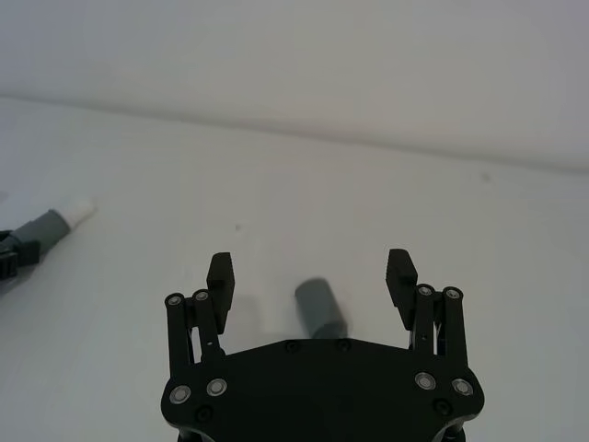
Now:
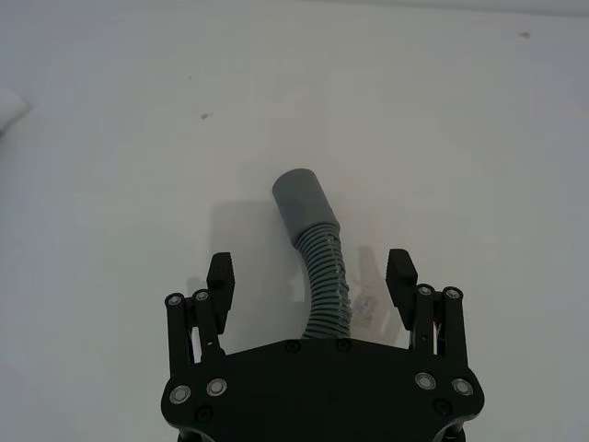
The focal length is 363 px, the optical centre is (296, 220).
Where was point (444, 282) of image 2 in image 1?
hidden
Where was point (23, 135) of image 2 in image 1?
[88, 234]
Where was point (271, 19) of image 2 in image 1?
[292, 153]
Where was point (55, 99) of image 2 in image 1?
[116, 205]
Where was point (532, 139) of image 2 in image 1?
[495, 262]
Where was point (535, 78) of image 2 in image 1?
[495, 214]
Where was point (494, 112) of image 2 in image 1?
[465, 239]
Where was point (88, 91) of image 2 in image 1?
[143, 200]
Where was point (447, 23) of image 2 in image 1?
[428, 166]
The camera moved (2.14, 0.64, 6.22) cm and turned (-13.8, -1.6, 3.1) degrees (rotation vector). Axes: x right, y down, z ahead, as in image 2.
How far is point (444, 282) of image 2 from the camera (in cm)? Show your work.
In image 1: hidden, so can't triangulate
Depth by eye ≈ 19.4 cm
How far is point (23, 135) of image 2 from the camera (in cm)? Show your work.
In image 1: (88, 234)
Lens distortion: small
Without the rotation = (88, 234) rotated by (13.8, 1.6, -3.1) degrees = (97, 157)
Disparity in x = 97 − 23 = 74 px
Pixels from centre = 97 − 296 = -199 px
Depth = (focal length × move right − pixels from centre × move ahead) / disparity = (363 × 2.14 − (-199) × 6.22) / 74 = (776.82 − (-1237.78)) / 74 = 2014.6 / 74 = 27.2 cm
